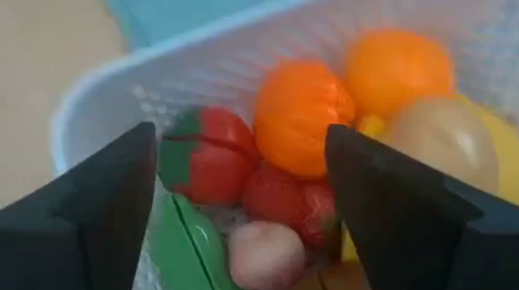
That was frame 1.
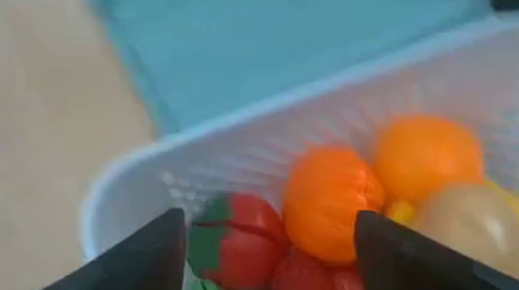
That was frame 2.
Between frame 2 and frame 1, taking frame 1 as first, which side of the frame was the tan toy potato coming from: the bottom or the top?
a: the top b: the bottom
a: the top
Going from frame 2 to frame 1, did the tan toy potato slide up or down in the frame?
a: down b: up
b: up
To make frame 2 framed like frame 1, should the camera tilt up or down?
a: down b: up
a: down
